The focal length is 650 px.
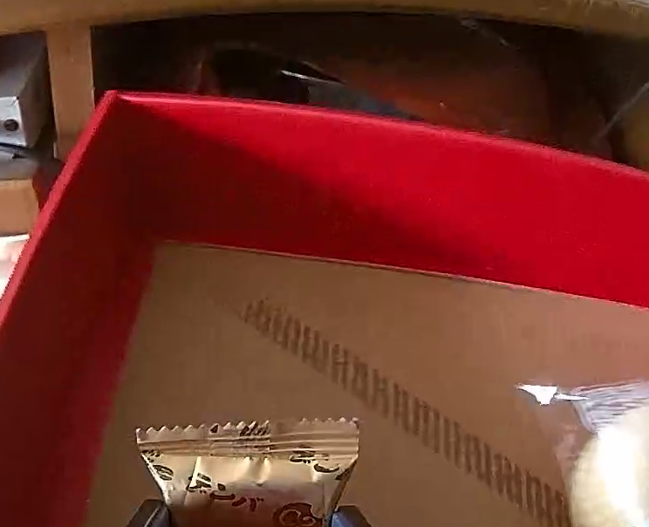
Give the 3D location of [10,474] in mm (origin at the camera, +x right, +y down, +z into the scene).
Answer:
(-88, 57, 160)

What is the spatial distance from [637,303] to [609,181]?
72 millimetres

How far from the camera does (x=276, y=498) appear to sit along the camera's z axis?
13.1 cm

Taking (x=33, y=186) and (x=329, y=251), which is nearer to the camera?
(x=33, y=186)

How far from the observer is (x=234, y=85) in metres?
0.347

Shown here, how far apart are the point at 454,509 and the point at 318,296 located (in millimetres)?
103

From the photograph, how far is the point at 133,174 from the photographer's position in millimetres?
254

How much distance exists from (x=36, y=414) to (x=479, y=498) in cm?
15.3

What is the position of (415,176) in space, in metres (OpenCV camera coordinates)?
(0.037, -0.035, 0.259)

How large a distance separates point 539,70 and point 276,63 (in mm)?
195

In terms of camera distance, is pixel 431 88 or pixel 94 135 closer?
pixel 94 135

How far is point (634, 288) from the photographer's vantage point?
0.290 meters

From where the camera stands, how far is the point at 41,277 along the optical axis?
18.4cm

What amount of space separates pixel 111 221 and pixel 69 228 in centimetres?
4.0

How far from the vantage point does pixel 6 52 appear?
300 millimetres

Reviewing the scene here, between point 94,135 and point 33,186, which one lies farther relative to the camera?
point 33,186

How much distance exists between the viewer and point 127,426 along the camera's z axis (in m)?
0.222

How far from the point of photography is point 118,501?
20.0cm

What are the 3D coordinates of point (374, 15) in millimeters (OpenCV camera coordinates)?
(33, -152, 378)

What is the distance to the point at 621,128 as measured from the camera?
19.93 inches

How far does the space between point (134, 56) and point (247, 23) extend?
0.216 feet

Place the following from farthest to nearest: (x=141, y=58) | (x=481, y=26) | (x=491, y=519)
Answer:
1. (x=481, y=26)
2. (x=141, y=58)
3. (x=491, y=519)

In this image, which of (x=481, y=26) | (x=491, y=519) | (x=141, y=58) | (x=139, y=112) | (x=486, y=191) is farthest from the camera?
(x=481, y=26)
